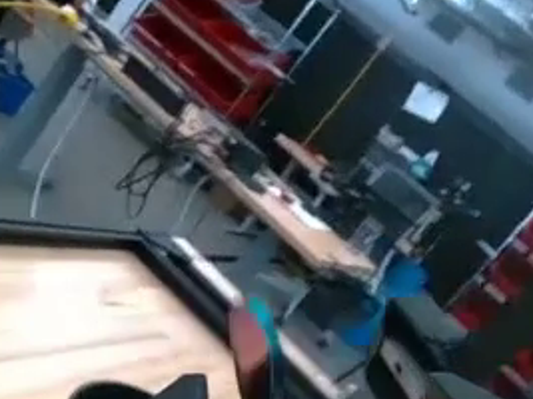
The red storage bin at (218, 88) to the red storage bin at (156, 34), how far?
68.2 centimetres
